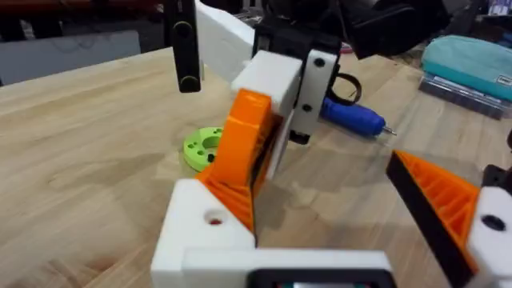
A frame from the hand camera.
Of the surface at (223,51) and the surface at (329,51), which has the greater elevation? The surface at (329,51)
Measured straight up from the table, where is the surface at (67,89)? 0.0 cm
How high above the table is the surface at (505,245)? 22.0 cm
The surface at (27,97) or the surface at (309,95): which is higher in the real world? The surface at (309,95)
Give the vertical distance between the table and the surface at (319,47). 21.7 cm
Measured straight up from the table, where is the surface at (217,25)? 20.2 cm
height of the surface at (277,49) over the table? 21.0 cm
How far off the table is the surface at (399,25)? 22.3 cm
